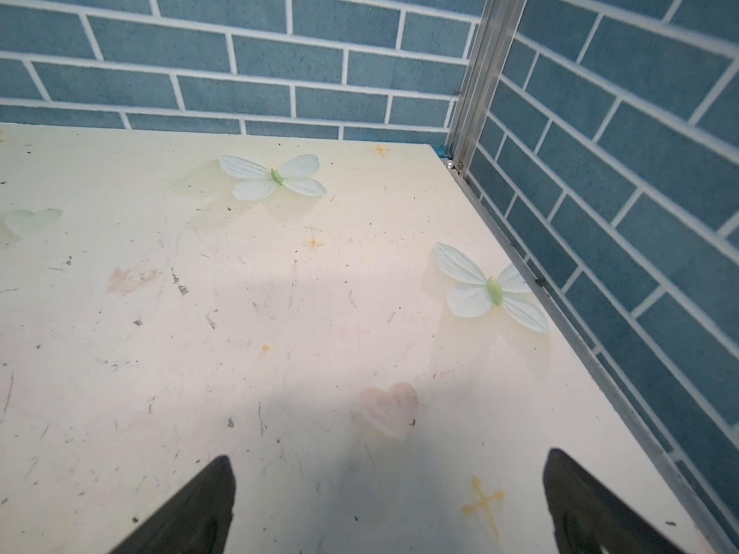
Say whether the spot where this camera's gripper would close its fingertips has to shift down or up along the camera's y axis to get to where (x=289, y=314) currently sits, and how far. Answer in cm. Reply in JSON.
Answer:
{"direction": "up", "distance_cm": 2.9}

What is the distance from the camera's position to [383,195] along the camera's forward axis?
343 mm

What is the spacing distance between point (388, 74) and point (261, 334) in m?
0.353

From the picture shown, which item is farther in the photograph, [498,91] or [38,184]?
[498,91]

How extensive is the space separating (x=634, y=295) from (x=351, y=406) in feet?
0.823

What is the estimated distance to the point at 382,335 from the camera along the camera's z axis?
0.724 feet

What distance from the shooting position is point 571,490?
74 mm

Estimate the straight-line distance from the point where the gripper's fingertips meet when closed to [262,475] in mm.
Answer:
94

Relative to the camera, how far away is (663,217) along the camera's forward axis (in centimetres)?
23.0

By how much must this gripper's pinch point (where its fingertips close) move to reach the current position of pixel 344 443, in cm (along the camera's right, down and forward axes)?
(-1.7, 3.2, 7.8)

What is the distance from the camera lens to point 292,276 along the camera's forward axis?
24.8 centimetres

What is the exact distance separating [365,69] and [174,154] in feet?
0.783

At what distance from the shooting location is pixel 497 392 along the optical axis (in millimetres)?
203

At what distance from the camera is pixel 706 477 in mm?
210

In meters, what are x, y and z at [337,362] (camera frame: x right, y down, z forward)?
(-0.020, 0.053, 0.203)

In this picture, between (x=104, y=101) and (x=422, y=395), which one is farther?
(x=104, y=101)

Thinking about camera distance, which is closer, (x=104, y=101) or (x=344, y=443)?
(x=344, y=443)

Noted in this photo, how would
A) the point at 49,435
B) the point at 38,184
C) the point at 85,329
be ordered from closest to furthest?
the point at 49,435 < the point at 85,329 < the point at 38,184

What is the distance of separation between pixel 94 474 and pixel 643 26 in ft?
1.447

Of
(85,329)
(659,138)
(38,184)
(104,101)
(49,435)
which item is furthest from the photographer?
(104,101)

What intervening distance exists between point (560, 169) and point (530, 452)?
0.268m

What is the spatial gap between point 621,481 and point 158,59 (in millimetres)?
527

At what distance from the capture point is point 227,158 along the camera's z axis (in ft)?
1.140

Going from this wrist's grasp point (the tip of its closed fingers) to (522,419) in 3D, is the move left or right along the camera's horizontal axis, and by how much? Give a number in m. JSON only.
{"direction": "right", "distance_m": 0.094}

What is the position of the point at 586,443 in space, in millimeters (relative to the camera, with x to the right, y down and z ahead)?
(136, 98, 186)

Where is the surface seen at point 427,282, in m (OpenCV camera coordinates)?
(0.049, 0.006, 0.262)

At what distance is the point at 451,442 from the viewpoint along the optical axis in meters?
0.177
